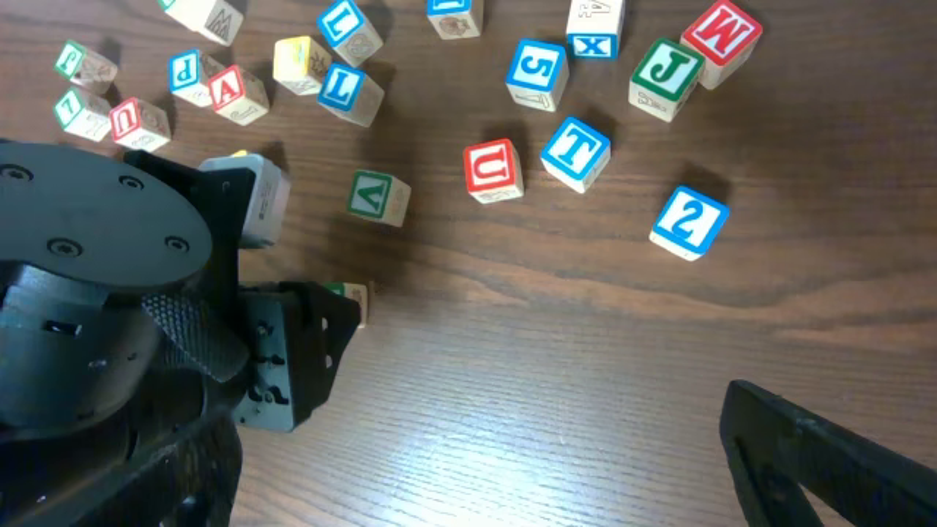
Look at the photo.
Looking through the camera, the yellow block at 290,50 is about 0.35m away.
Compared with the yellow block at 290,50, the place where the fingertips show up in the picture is lower.
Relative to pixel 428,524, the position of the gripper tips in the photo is higher.
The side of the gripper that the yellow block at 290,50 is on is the left.
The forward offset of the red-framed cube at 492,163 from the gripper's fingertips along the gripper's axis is 0.22m.
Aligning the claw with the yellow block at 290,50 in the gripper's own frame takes 0.13m left and 0.07m up.
